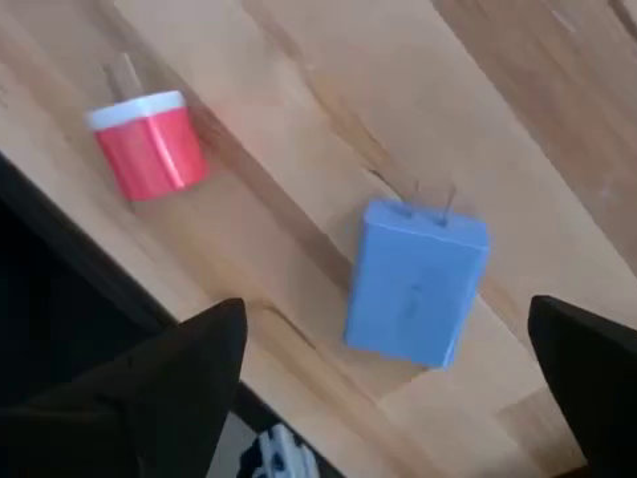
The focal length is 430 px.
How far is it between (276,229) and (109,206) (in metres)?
0.082

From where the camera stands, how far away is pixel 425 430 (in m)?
0.217

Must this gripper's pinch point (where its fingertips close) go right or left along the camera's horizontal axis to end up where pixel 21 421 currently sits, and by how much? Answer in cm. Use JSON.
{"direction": "left", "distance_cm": 5.0}

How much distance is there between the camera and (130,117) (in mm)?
154

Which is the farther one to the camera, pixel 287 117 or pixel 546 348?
pixel 287 117

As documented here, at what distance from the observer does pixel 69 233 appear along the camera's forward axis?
0.727ft

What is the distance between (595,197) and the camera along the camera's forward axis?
0.498 feet

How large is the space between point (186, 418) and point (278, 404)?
167 mm

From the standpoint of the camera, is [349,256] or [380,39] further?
[349,256]

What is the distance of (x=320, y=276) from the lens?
0.196 metres

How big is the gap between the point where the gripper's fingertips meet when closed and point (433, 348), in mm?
61

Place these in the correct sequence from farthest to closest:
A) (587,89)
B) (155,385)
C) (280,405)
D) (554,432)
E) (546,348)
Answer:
1. (280,405)
2. (554,432)
3. (587,89)
4. (546,348)
5. (155,385)

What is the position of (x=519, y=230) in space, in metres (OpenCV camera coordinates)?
(0.080, -0.003, 0.164)

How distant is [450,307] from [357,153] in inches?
2.71

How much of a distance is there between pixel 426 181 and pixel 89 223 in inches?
6.35

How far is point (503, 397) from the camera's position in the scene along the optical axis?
0.648 feet

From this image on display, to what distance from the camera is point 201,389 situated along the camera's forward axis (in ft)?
0.274

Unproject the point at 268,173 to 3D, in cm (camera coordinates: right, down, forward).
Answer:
(-2.0, -2.7, 18.2)

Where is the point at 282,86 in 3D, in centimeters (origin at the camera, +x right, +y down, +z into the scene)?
(-1.4, -5.8, 16.7)

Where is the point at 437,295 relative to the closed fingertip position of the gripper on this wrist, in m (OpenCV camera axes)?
(0.022, 0.002, 0.043)

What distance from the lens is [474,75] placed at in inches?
5.79

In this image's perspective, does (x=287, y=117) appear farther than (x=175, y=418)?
Yes

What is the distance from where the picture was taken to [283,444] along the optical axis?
0.236 metres

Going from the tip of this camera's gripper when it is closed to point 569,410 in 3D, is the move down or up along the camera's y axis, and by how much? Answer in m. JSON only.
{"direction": "down", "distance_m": 0.018}

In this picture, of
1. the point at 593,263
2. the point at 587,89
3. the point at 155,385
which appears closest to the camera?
the point at 155,385

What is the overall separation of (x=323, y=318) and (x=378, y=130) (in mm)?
91

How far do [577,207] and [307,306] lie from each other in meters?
0.122
